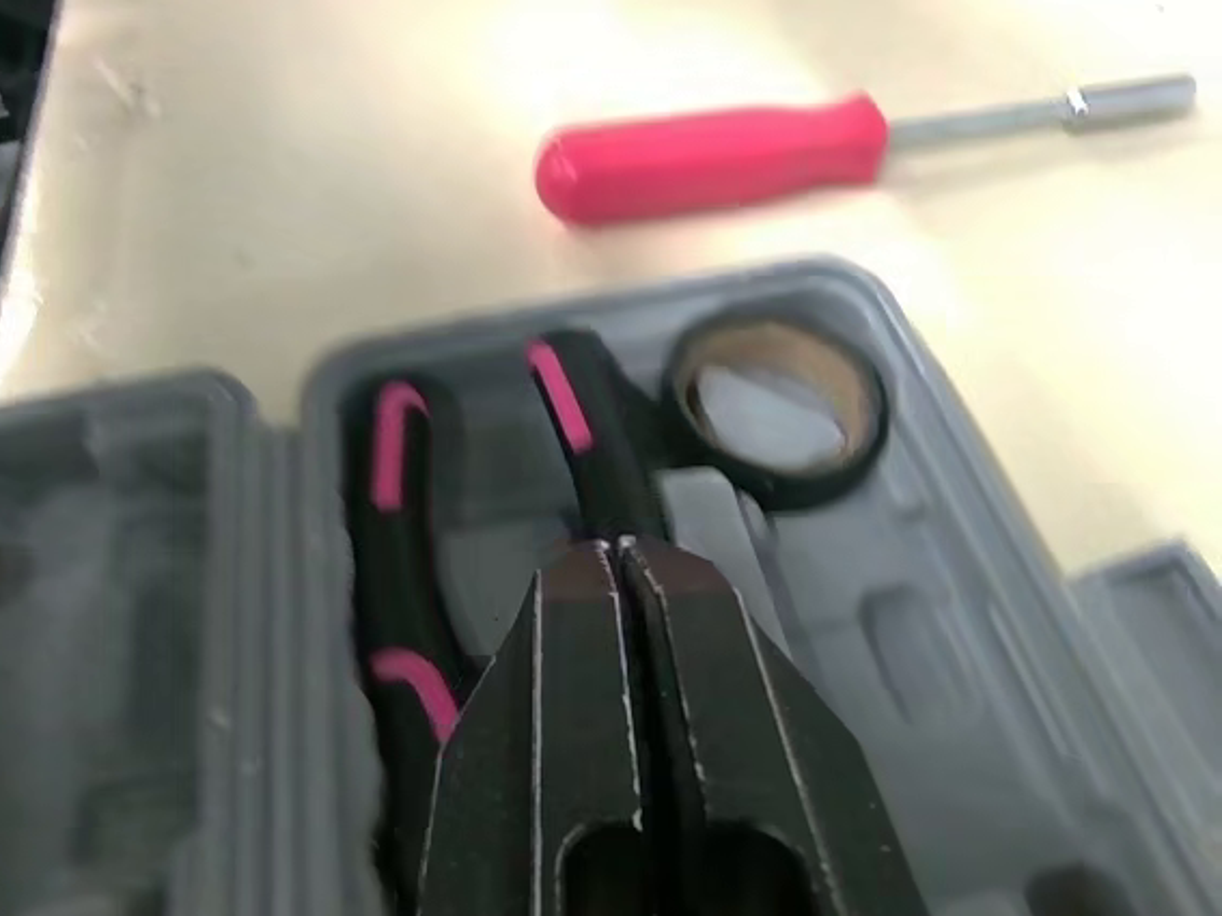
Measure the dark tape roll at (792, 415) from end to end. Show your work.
True size ≈ 4.4 cm
Edges: (679, 343), (872, 466)
Size in the image = √((872 - 679)² + (466 - 343)²) = 229 px
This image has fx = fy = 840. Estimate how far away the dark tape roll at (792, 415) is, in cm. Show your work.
Depth = focal length × true size / size in the image = 840 × 4.4 / 229 = 16.1 cm
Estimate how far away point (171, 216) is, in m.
0.230
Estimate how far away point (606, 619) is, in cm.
7.2
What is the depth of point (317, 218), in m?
0.223
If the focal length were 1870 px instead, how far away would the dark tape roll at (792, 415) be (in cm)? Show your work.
Depth = focal length × true size / size in the image = 1870 × 4.4 / 229 = 35.9 cm
